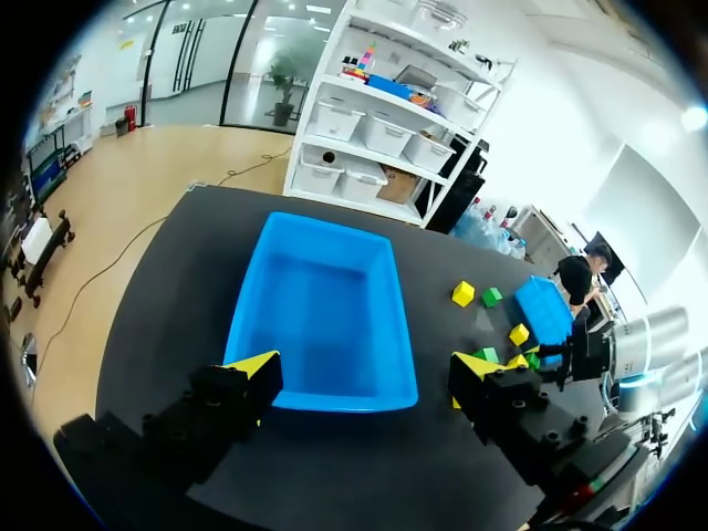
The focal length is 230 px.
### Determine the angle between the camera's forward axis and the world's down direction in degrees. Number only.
47

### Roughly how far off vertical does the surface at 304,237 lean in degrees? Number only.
2

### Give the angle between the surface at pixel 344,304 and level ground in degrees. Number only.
0

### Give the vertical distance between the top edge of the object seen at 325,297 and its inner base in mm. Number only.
68

